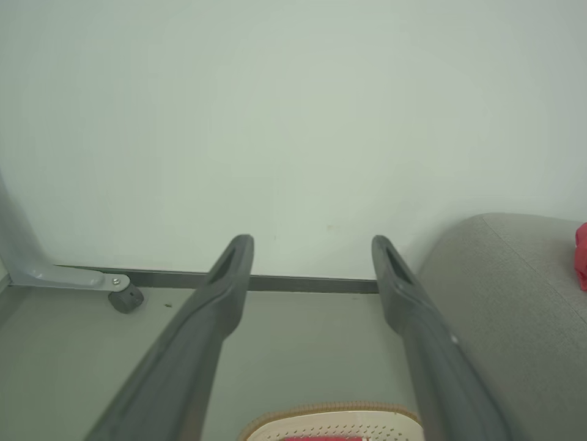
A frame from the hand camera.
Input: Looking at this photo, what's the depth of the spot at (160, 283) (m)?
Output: Maybe 0.681 m.
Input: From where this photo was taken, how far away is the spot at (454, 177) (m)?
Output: That's 0.607 m.
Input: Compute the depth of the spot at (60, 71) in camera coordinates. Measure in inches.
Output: I'd say 17.1 in.
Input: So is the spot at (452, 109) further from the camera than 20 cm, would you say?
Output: yep
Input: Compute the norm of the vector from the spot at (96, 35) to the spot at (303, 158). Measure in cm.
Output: Estimated: 34.7 cm.
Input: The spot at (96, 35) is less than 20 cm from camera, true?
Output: nope
